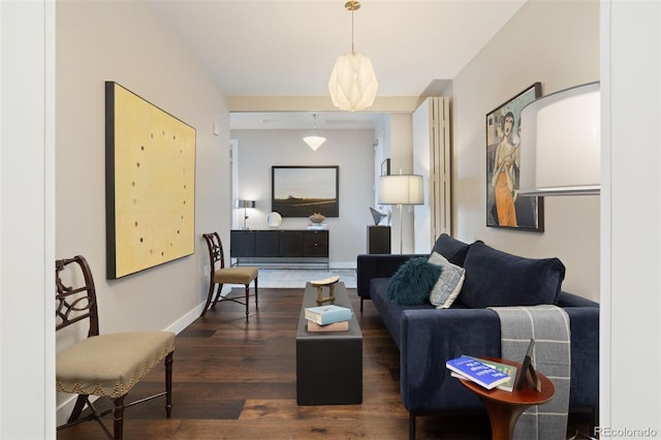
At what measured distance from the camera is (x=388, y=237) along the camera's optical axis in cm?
523

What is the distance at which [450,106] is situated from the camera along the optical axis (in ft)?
14.7

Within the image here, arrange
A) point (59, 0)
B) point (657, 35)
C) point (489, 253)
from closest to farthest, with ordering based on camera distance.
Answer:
point (657, 35) < point (59, 0) < point (489, 253)

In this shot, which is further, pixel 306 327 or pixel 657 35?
pixel 306 327

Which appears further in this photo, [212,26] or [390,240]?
[390,240]

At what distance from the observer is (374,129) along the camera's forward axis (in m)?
7.43

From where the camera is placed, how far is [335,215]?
754 cm

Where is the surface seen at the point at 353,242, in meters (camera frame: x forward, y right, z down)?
(7.54, 0.48, 0.46)

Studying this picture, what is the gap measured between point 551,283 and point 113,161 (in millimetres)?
2599

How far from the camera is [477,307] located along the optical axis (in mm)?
2326

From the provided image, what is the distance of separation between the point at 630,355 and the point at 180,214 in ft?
10.9

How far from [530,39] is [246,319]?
348 centimetres

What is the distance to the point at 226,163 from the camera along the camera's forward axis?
4.89 m

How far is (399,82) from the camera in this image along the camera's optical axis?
14.7 ft

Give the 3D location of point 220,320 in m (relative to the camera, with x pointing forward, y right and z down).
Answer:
(3.71, -1.12, 1.03)

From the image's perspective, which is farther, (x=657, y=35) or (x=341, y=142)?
(x=341, y=142)

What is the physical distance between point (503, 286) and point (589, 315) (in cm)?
49

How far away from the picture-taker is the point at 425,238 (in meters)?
4.75

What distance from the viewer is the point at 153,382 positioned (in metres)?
2.37

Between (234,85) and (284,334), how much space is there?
3.09 m

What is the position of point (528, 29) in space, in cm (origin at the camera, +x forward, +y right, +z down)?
(267, 145, -140)

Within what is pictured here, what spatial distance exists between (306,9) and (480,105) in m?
1.88

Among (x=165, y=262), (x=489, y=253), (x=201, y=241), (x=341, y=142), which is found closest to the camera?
(x=489, y=253)
